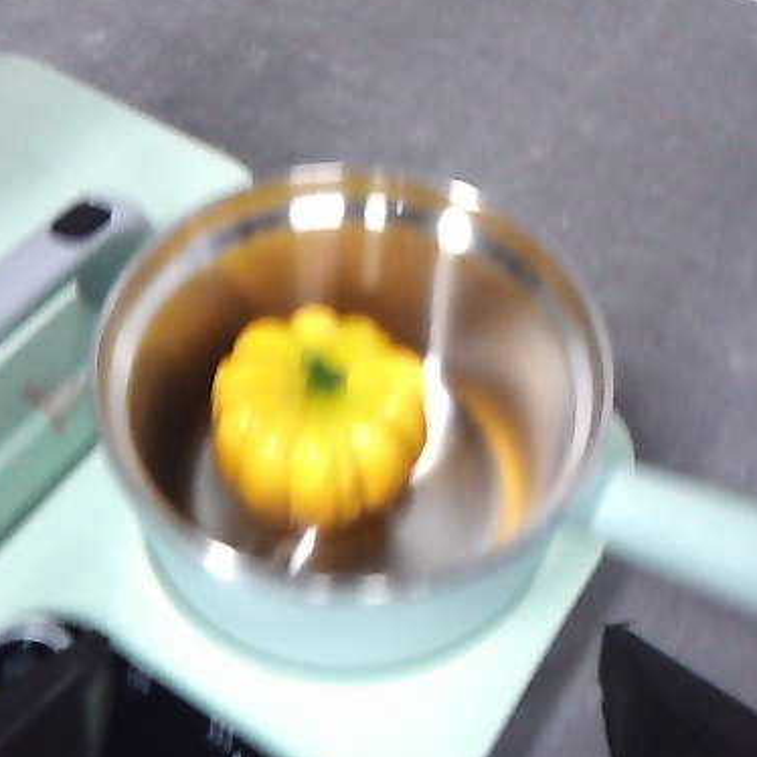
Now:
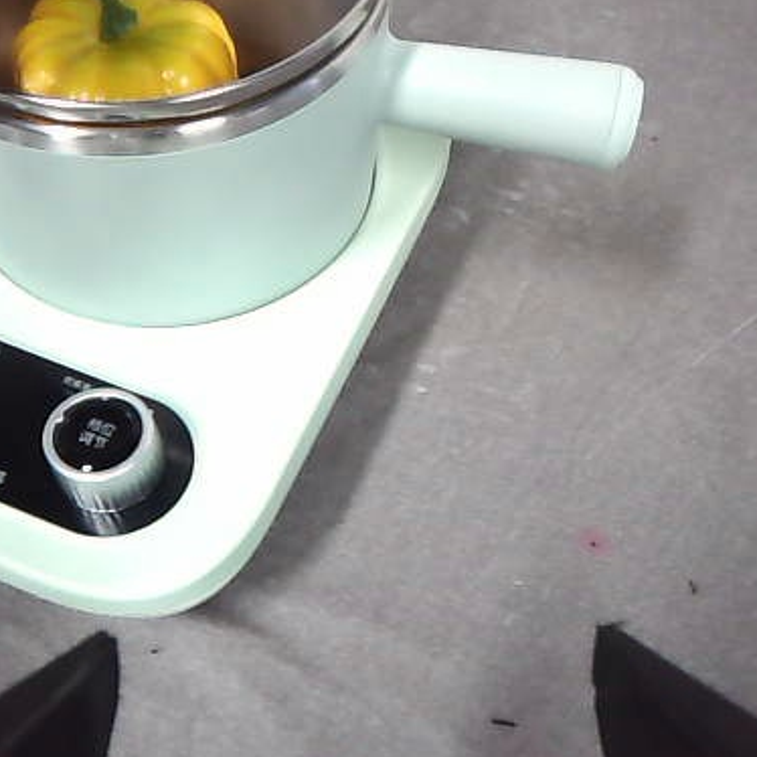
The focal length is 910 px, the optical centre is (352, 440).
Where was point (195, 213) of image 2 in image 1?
[369, 627]
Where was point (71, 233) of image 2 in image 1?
[243, 615]
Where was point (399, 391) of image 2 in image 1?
[539, 732]
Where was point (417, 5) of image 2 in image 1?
[606, 263]
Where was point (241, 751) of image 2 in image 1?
out of view
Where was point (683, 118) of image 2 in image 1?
out of view
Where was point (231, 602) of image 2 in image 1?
out of view
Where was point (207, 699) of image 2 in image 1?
out of view
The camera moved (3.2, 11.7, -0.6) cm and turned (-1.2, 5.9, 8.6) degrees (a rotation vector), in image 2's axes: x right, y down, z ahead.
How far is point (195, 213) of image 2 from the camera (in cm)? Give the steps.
Same point in image 1: (369, 627)
Lens distortion: small
Corrected for the turn = (369, 627) rotated by (1.2, -5.9, -8.6) degrees = (302, 610)
Disparity in y = 610 − 213 = 397 px
Pixels from centre = 610 − 440 = 170 px
Depth = (focal length × move down − pixels from centre × move ahead) / disparity = (910 × 11.7 − 170 × (-0.6)) / 397 = (10647 − (-102)) / 397 = 10749 / 397 = 27.1 cm
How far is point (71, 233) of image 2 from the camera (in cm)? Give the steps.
Same point in image 1: (243, 615)
Lens distortion: small
Corrected for the turn = (243, 615) rotated by (1.2, -5.9, -8.6) degrees = (174, 620)
Disparity in y = 620 − 233 = 387 px
Pixels from centre = 620 − 440 = 180 px
Depth = (focal length × move down − pixels from centre × move ahead) / disparity = (910 × 11.7 − 180 × (-0.6)) / 387 = (10647 − (-108)) / 387 = 10755 / 387 = 27.8 cm
